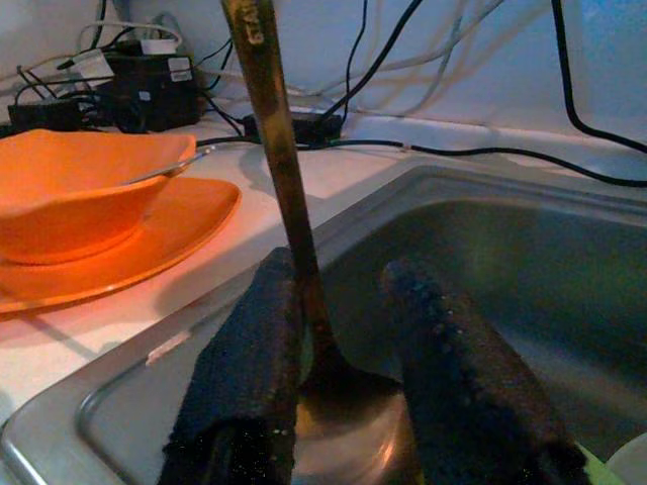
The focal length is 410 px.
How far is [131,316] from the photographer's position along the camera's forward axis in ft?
0.723

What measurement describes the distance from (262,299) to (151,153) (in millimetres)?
306

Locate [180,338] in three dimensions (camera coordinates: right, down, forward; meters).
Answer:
(-0.070, 0.051, 0.197)

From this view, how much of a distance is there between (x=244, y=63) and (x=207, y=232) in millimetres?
229

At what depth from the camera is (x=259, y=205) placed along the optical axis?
0.371m

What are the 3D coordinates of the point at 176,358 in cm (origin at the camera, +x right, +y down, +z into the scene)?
(-6.7, 5.7, 18.5)

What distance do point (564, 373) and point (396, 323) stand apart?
0.389 metres

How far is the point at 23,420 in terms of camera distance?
0.496ft

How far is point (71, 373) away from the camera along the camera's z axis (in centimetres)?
18.1

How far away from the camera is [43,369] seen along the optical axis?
0.184 metres

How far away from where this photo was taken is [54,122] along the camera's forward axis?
508 millimetres

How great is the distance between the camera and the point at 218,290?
0.237 m

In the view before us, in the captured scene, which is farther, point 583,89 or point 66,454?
point 583,89

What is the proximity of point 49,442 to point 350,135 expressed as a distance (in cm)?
48.2

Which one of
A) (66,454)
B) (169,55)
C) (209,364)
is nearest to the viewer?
(209,364)

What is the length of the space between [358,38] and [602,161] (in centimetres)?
30.4

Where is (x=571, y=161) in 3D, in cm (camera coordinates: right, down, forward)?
(26.0, -7.7, 41.7)

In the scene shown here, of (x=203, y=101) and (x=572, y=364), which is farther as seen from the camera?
(x=203, y=101)

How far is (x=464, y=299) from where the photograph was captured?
78mm

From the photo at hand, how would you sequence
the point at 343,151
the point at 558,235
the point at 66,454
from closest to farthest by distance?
the point at 66,454
the point at 558,235
the point at 343,151

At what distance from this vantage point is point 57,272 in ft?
0.867

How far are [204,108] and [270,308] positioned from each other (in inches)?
27.49

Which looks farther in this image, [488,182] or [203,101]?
[203,101]
